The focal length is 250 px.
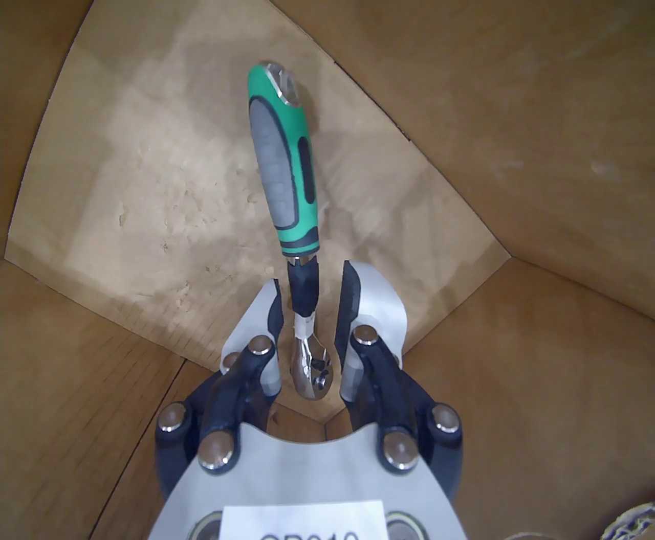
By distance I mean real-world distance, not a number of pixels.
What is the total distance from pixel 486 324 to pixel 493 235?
0.066 meters

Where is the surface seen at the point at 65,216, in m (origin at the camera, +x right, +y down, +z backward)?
(-0.159, -0.035, -0.149)

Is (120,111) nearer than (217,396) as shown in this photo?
No

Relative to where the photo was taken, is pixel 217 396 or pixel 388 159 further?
pixel 388 159

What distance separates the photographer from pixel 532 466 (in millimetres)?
112

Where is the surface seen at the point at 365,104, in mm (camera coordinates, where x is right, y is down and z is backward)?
(27, -93, -135)

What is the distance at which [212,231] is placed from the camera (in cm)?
16.0

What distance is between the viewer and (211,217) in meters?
0.157

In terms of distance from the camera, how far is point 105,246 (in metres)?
0.158

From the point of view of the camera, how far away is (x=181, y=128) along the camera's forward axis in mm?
135

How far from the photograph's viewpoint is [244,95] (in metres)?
0.131

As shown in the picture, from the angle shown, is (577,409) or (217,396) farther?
(577,409)

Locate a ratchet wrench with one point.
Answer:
(284, 148)

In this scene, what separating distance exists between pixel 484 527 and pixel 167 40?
0.973ft

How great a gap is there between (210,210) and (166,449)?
0.127 metres

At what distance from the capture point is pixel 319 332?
0.197m

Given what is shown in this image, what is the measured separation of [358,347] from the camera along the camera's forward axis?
84 mm

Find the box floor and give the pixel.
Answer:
(153, 179)

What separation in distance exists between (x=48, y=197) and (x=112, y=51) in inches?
3.74
